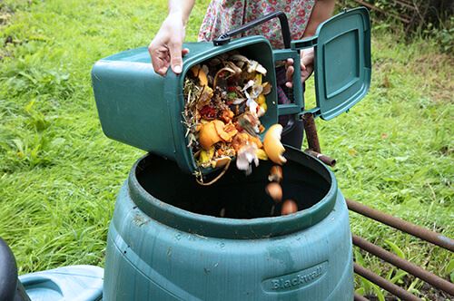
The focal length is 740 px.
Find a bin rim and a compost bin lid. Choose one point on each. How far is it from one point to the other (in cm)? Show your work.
Bin rim: pixel (236, 225), depth ≈ 123.3 cm
Compost bin lid: pixel (340, 62), depth ≈ 164.4 cm
Gap across the image ≈ 40.1 cm
Depth gap = 164.4 - 123.3 = 41.1 cm
Distance = √(gap across the image² + depth gap²) = √(40.1² + 41.1²) = 57.4 cm
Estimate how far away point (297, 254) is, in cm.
125.2
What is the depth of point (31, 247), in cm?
199.2
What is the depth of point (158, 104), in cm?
129.9
